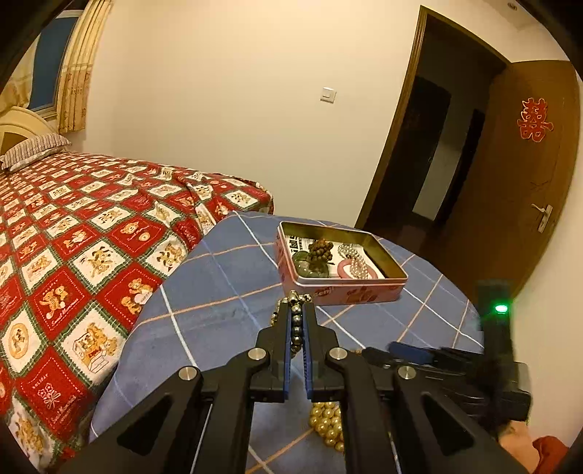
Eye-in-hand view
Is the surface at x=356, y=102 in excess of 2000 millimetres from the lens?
No.
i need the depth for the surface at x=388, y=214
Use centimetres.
295.1
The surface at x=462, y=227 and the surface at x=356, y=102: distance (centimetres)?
119.3
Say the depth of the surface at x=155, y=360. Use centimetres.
16.6
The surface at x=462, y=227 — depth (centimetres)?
136.5
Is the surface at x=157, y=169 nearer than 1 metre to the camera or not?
Yes.
